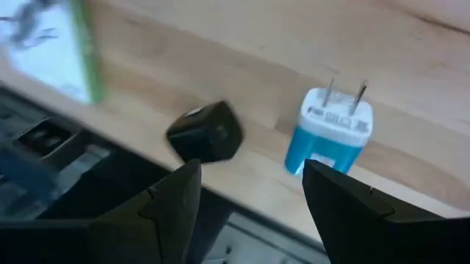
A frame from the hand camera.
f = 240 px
> In 3D, how far are the fingertips from the blue-and-white plug near (x=330, y=132)?
40 mm
> What left-right and up-down translation of the end effector aligns it with the black cube near (x=206, y=132), leaving depth alone?
27 mm to the left, 5 mm up
> Along the gripper's pointing direction, how far is the fingertip plane from the black cube near (x=206, y=132)?
39 mm
